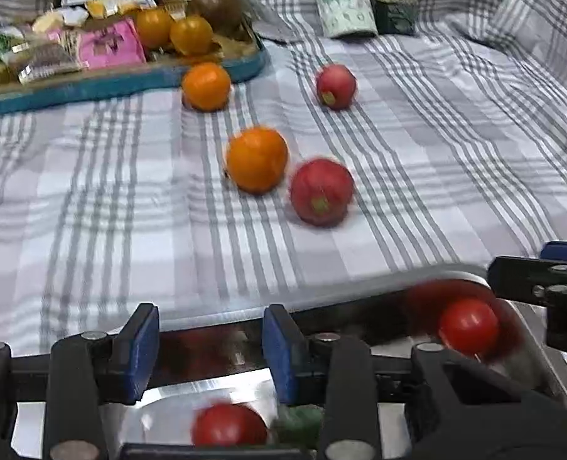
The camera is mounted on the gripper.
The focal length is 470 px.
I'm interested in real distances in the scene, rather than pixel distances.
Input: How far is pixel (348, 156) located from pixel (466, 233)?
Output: Somewhere around 105 millimeters.
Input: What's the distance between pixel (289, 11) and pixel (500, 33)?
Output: Somewhere around 279 millimeters.
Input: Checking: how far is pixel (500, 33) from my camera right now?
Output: The depth is 516 millimeters.
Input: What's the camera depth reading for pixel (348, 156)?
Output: It's roughly 345 millimeters from the lens.
